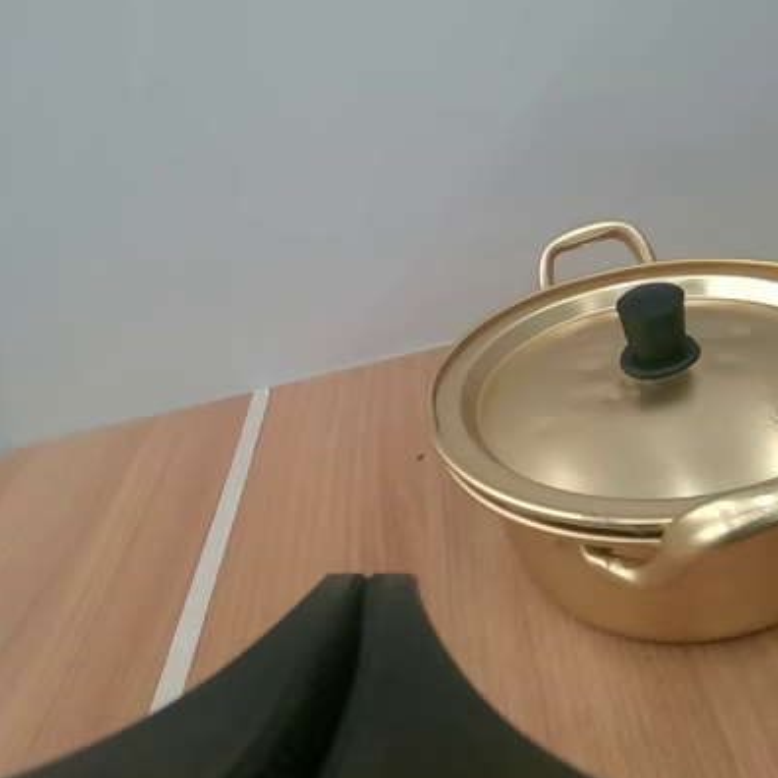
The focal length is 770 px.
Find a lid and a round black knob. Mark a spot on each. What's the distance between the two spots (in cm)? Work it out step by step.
Lid: at (608, 401), depth ≈ 25.9 cm
Round black knob: at (661, 348), depth ≈ 25.8 cm
Difference in the image plane ≈ 2.5 cm
Depth difference = 25.9 − 25.8 = 0.1 cm
Total distance = √(difference in the image plane² + depth difference²) = √(2.5² + 0.1²) = 2.5 cm
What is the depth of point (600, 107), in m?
0.412
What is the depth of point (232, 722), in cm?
7.2
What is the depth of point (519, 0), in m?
0.380
